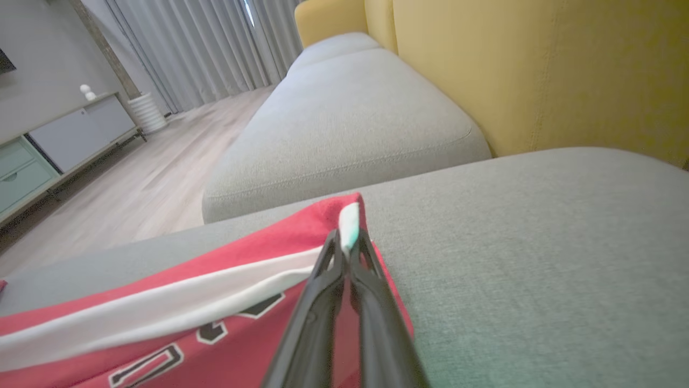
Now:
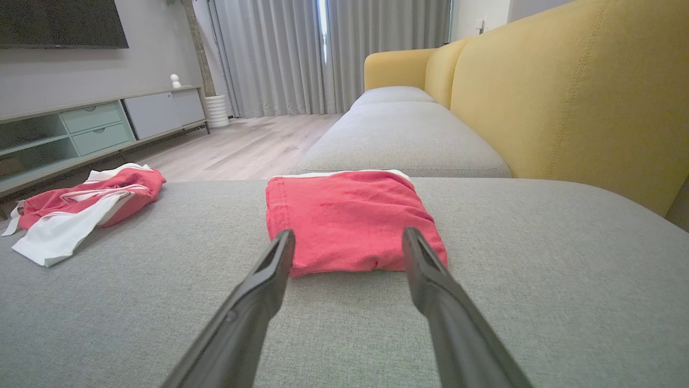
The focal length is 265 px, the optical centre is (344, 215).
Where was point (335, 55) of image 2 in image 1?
[262, 14]
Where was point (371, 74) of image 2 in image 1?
[305, 27]
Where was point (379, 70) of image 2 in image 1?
[313, 20]
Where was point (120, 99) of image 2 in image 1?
[24, 134]
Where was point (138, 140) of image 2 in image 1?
[62, 174]
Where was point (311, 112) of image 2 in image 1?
[254, 86]
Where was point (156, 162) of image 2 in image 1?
[90, 193]
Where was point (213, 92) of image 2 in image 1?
[137, 93]
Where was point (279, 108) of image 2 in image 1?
[217, 91]
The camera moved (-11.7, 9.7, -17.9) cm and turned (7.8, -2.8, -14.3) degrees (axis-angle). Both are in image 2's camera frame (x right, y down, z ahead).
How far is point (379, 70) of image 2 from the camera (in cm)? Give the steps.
In image 1: (313, 20)
Lens distortion: small
Corrected for the turn = (313, 20) rotated by (-7.8, 2.8, 14.3) degrees = (369, 71)
Parallax in x = 369 − 379 = -10 px
Pixels from centre = 369 − 344 = 25 px
Depth = (focal length × move right − pixels from centre × move ahead) / parallax = (265 × (-11.7) − 25 × (-17.9)) / (-10) = (-3100.5 − (-447.5)) / (-10) = -2653 / (-10) = 265.3 cm
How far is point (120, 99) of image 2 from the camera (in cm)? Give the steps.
In image 1: (24, 134)
Lens distortion: too large to triangulate
Depth ≈ 193.3 cm
